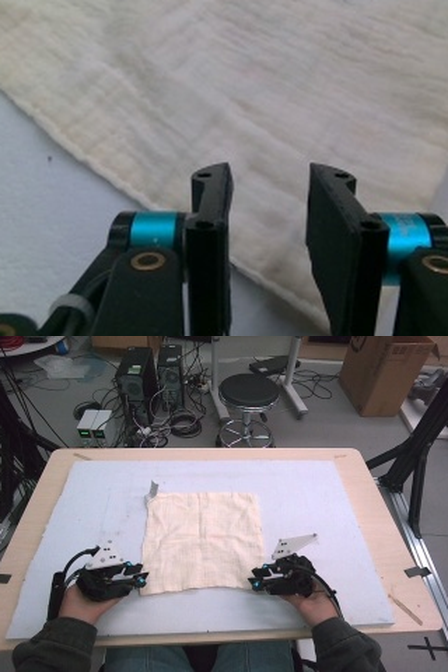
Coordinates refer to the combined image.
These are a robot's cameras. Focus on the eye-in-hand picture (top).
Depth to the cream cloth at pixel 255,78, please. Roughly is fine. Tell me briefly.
Seen from the camera, the cream cloth at pixel 255,78 lies at a depth of 17cm.
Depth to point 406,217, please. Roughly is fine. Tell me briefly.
Seen from the camera, point 406,217 lies at a depth of 8cm.
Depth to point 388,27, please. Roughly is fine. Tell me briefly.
Seen from the camera, point 388,27 lies at a depth of 19cm.
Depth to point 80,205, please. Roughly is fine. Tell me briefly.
Seen from the camera, point 80,205 lies at a depth of 14cm.
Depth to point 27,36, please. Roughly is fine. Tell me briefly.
Seen from the camera, point 27,36 lies at a depth of 18cm.
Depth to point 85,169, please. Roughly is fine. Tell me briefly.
Seen from the camera, point 85,169 lies at a depth of 15cm.
